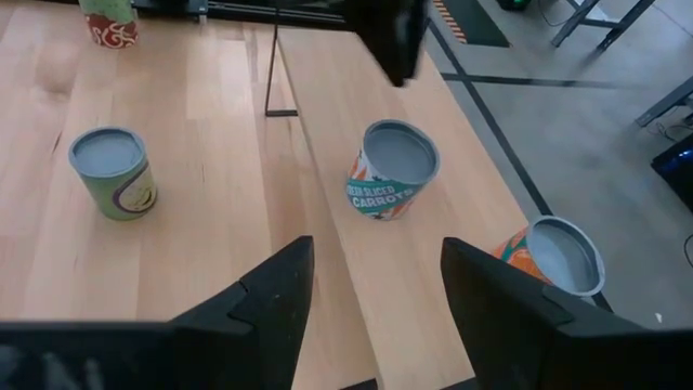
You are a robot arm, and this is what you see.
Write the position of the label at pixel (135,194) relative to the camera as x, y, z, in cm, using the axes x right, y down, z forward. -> -22.2, 0.2, 36.8
